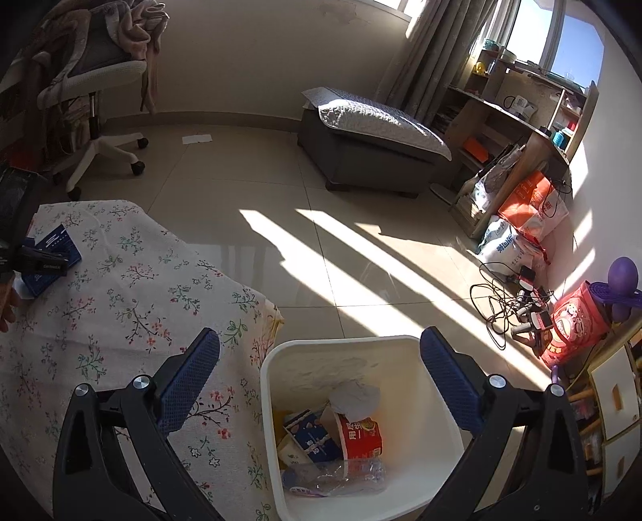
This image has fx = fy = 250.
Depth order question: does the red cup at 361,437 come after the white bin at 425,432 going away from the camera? Yes
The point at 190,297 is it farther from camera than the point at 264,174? No
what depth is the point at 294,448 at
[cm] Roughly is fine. 31 cm
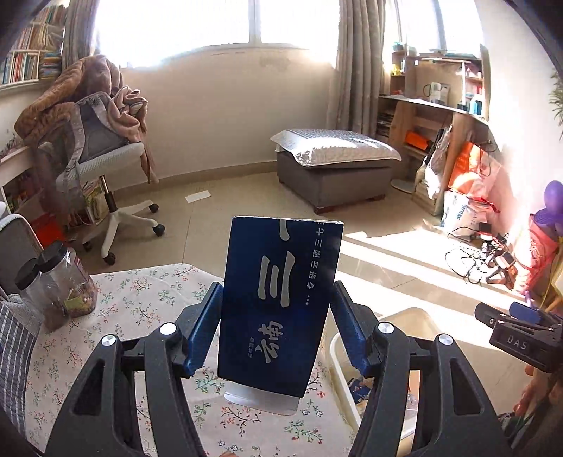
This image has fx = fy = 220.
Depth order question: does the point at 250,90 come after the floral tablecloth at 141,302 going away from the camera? Yes
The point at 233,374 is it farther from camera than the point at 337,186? No
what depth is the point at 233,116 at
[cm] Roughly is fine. 142 cm
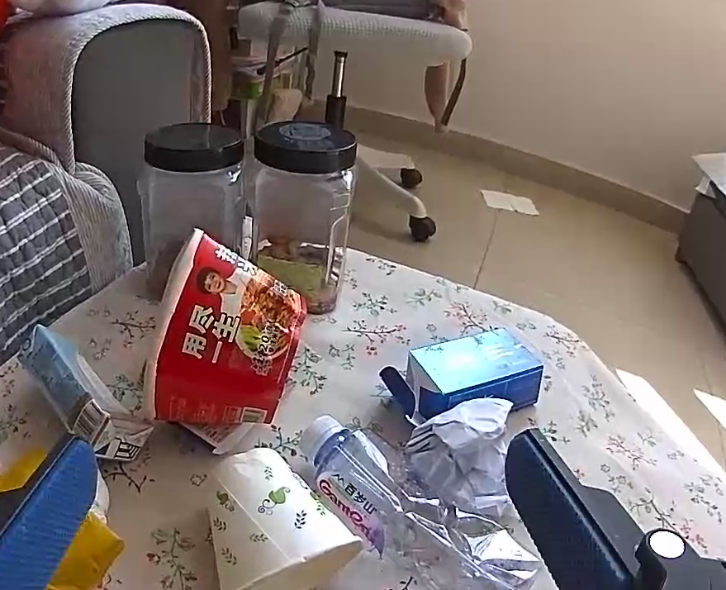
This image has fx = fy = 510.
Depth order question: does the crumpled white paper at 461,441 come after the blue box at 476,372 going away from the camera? No
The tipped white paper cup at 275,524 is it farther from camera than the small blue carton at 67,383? No
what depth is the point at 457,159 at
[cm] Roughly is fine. 171 cm
